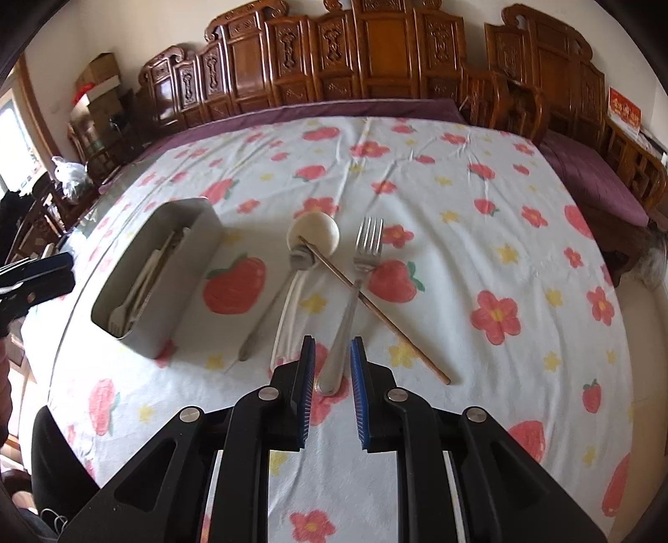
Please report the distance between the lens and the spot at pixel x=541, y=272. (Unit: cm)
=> around 21.8 cm
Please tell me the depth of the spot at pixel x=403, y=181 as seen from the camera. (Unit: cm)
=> around 33.4 cm
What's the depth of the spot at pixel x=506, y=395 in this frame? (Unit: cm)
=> around 16.1 cm
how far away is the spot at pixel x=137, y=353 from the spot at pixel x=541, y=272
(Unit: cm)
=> around 45.6 cm
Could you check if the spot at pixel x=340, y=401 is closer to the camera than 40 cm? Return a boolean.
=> true
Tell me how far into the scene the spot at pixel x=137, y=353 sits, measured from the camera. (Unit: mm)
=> around 213 mm
